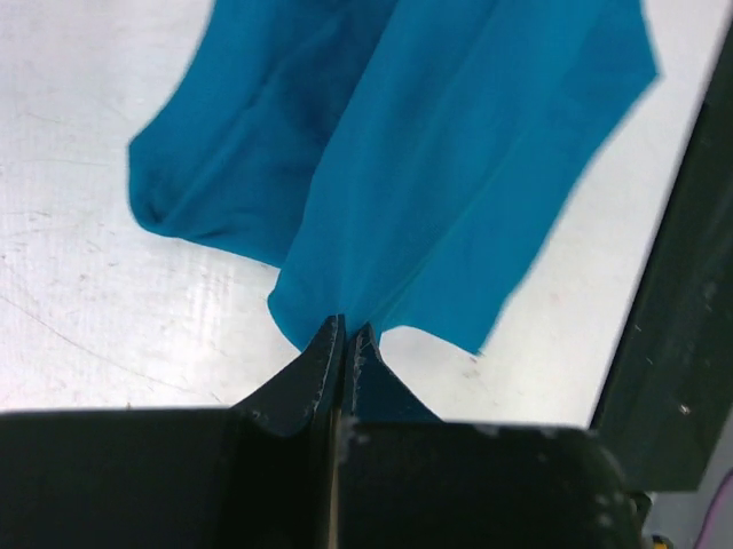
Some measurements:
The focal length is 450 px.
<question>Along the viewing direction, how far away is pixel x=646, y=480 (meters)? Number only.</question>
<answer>0.399</answer>
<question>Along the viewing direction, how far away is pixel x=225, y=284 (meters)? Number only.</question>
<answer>0.272</answer>
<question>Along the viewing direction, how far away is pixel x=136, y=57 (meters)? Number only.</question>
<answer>0.230</answer>
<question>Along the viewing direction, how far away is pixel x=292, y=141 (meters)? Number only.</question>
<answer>0.250</answer>
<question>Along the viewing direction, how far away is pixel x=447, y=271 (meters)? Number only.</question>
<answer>0.294</answer>
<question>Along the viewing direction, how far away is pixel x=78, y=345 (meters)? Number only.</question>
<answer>0.264</answer>
